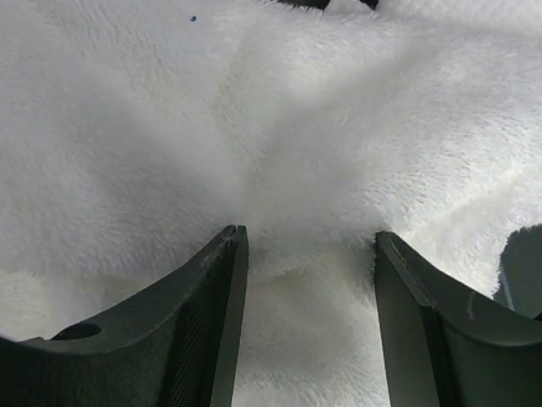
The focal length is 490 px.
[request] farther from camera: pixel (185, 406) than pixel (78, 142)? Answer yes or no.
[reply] No
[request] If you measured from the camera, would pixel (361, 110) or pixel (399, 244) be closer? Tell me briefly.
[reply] Closer: pixel (399, 244)
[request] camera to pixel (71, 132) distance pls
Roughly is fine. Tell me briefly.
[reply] Close to 16 cm.
